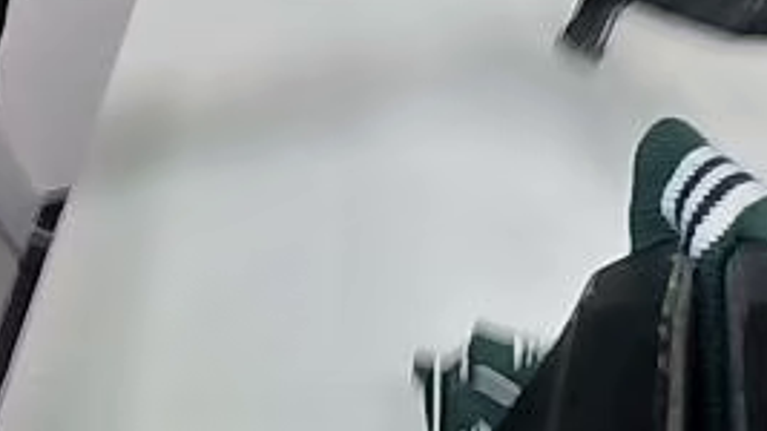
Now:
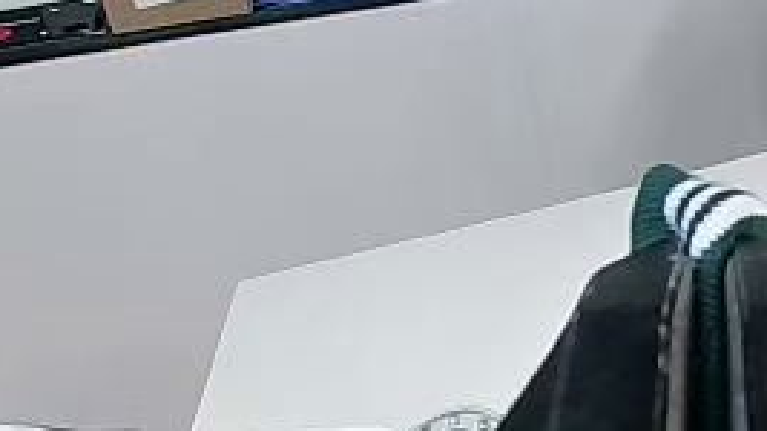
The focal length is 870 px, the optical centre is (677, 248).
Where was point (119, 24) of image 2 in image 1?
out of view
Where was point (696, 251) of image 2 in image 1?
on the gripper
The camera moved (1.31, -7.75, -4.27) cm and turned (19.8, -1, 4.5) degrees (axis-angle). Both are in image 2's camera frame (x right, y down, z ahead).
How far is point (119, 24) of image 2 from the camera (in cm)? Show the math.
Match in image 1: out of view, so can't triangulate
Depth by eye ≈ 157.7 cm
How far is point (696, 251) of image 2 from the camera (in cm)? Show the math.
Match in image 1: it moves with the camera, so can't triangulate
Depth by eye ≈ 9.1 cm
